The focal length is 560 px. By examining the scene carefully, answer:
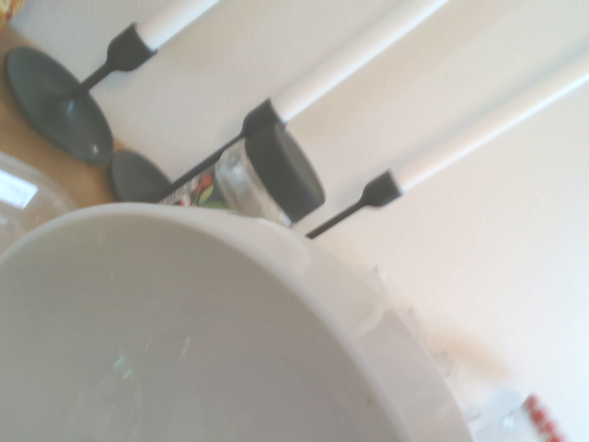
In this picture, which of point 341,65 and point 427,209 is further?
point 427,209

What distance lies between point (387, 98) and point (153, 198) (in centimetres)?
24.2

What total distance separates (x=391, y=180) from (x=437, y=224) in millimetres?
106

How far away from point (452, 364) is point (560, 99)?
304 mm

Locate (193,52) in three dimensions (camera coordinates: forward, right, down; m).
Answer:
(0.533, -0.097, -0.156)

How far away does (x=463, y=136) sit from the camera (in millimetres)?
510

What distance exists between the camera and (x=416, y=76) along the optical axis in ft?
1.752

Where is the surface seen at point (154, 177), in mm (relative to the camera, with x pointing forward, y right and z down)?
(539, -136, -38)

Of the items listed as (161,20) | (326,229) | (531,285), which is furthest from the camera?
(531,285)

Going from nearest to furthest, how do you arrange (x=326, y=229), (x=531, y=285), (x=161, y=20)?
1. (x=161, y=20)
2. (x=326, y=229)
3. (x=531, y=285)

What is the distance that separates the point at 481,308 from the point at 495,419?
14.5 centimetres

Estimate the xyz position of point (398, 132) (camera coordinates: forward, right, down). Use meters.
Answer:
(0.551, 0.102, -0.083)

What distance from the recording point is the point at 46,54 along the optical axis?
49.7 centimetres

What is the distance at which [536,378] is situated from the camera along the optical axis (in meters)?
0.647

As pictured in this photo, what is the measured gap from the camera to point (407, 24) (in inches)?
20.02

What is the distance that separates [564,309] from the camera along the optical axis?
0.615 meters

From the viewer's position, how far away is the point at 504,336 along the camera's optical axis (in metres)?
0.629

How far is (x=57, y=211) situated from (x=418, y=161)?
30.6 cm

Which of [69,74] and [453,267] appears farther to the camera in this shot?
[453,267]

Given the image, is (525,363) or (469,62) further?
(525,363)

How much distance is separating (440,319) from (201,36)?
0.391m

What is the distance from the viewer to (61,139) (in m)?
0.441

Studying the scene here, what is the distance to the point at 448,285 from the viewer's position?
0.609 m
